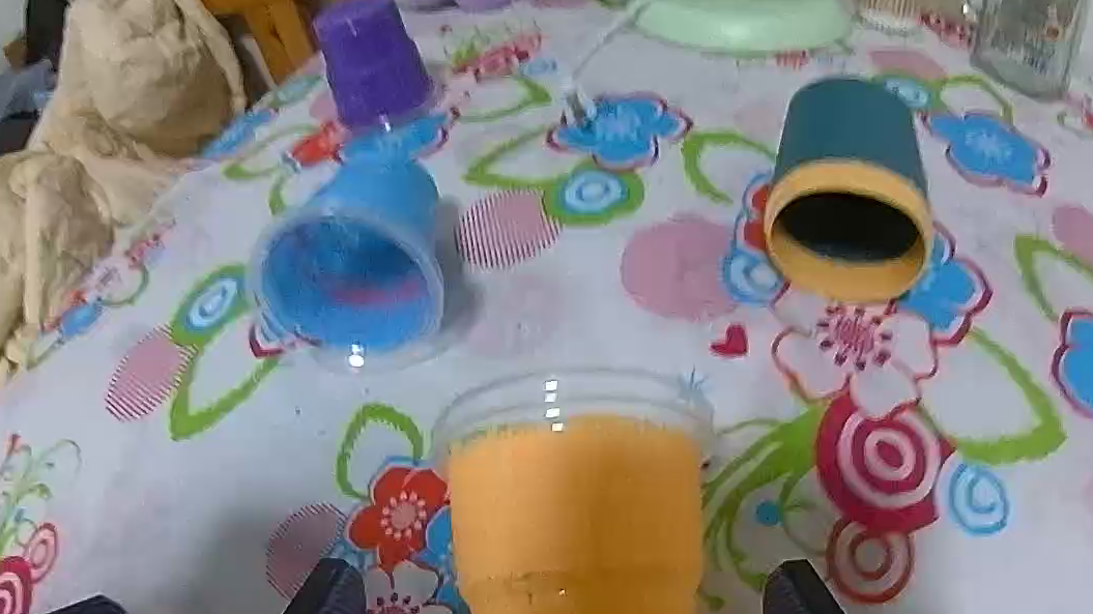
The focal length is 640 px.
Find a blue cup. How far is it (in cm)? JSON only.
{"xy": [346, 274], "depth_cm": 27.6}
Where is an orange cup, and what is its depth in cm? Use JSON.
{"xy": [570, 471], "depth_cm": 13.3}
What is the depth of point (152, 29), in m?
0.559
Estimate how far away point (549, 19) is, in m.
0.448
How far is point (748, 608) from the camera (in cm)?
17.8
